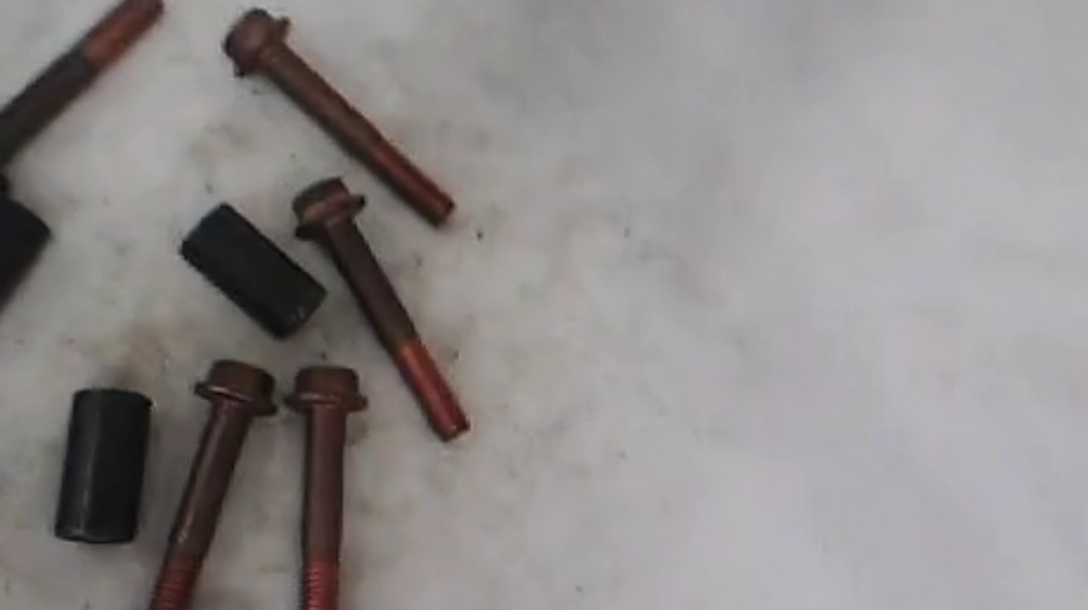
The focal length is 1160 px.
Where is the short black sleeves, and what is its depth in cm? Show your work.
Location: (105, 466)
Endpoints: (94, 542), (114, 390)
Size in the image = sqrt((114 - 94)**2 + (542 - 390)**2) = 153 px
True size ~ 3.5 cm
Distance from the camera = focal length * true size / size in the image = 1160 * 3.5 / 153 = 26.5 cm
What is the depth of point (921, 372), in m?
0.347
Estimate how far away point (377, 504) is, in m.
0.294
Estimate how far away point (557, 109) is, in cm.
33.9
